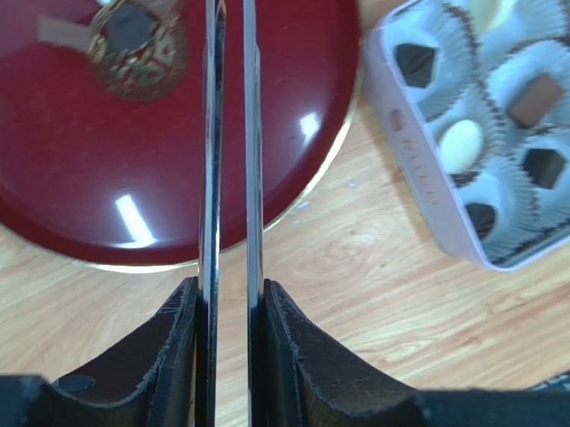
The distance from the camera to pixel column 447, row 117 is 34.7 centimeters.
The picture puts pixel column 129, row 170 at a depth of 33.5 centimeters.
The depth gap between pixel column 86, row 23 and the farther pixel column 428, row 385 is 7.0 centimeters.
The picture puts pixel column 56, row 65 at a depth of 32.1 centimeters.
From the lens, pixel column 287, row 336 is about 9.9 centimeters away.
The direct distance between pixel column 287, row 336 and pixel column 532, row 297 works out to 35.3 centimeters.
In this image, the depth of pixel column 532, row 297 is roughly 39.4 centimeters.
